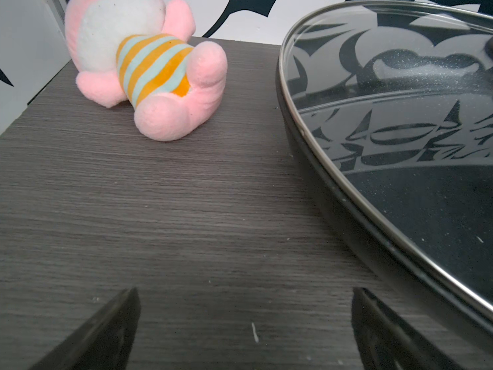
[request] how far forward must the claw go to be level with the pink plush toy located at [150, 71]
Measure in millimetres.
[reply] 145 mm
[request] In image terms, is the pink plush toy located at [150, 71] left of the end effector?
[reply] Yes
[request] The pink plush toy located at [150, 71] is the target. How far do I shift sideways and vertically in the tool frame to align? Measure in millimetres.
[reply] 77 mm left / 78 mm up
